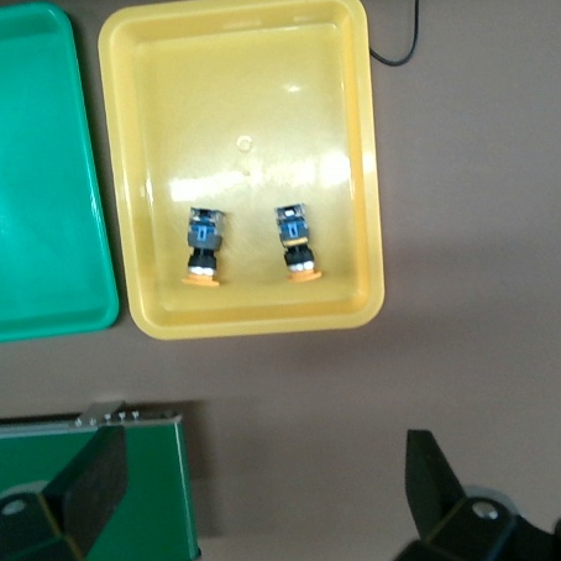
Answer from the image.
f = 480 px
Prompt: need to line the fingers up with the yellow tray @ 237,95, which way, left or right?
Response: I'd say left.

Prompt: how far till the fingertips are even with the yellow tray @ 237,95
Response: Looks like 14.1 inches.

